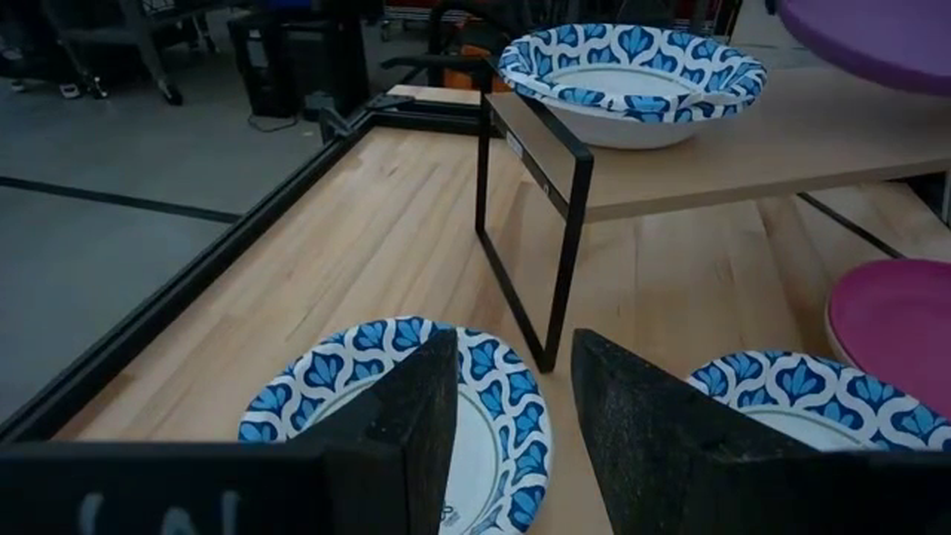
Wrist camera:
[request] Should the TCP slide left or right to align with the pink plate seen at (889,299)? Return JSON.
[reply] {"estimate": "right"}
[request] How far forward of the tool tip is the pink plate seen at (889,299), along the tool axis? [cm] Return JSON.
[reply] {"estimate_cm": 27.2}
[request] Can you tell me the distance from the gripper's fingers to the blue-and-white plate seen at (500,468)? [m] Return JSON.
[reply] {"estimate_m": 0.221}
